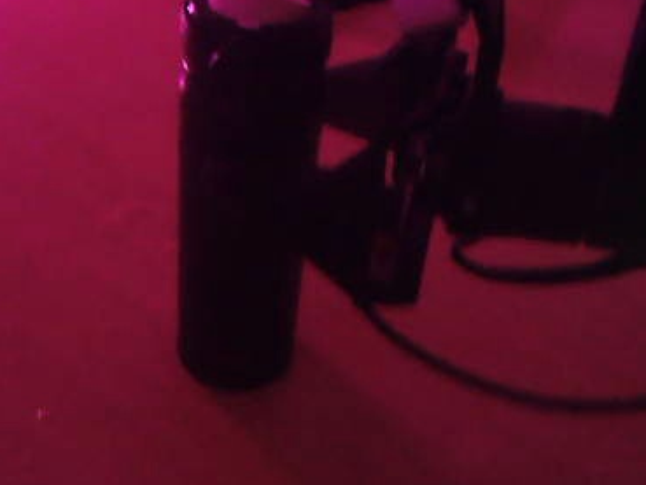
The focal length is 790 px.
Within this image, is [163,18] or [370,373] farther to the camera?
[163,18]

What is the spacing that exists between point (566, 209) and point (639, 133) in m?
0.042

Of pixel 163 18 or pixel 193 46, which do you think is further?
pixel 163 18

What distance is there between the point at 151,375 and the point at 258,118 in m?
0.177

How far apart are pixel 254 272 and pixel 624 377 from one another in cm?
23.4

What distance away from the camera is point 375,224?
1.117 ft

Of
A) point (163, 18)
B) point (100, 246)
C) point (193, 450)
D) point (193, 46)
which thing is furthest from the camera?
point (163, 18)

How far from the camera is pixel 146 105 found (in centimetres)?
64.8

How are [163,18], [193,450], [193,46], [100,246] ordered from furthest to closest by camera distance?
1. [163,18]
2. [100,246]
3. [193,450]
4. [193,46]

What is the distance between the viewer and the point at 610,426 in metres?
0.440

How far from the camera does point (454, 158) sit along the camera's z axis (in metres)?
0.333

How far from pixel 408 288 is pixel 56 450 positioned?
0.641ft

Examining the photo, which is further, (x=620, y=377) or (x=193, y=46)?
(x=620, y=377)

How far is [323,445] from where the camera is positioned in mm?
409

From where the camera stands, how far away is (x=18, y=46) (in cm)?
70.5

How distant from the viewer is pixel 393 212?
1.093ft

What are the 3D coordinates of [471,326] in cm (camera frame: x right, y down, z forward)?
(9.0, 5.1, 48.8)

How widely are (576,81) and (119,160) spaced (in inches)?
17.23

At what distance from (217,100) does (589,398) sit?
0.274m

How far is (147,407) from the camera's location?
415mm

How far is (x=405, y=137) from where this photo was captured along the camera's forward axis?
0.334 metres

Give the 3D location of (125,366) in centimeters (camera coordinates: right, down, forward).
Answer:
(-10.9, 6.9, 43.5)

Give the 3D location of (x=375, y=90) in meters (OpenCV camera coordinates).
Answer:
(0.023, -0.067, 0.349)
